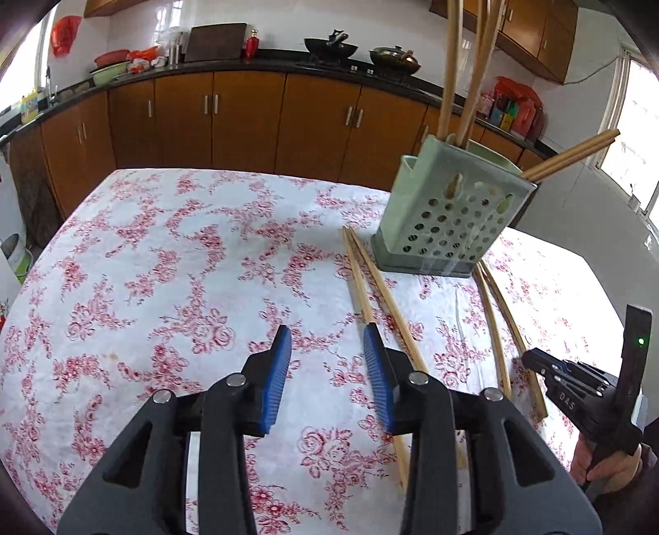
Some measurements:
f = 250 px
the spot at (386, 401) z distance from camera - 7.1 cm.
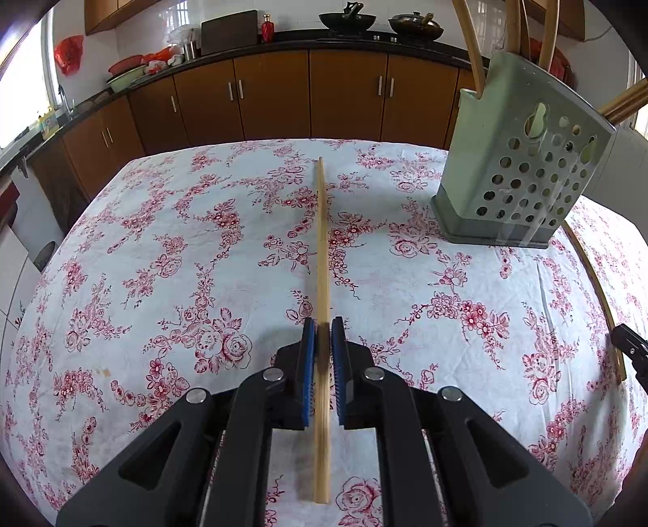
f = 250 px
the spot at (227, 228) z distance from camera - 18.3 cm.
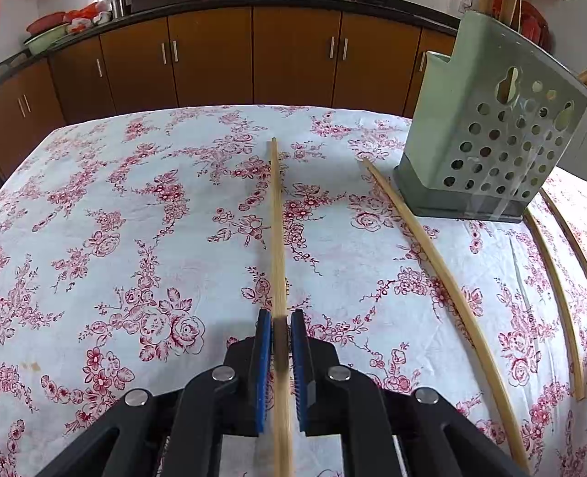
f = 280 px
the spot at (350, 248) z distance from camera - 16.5 cm.
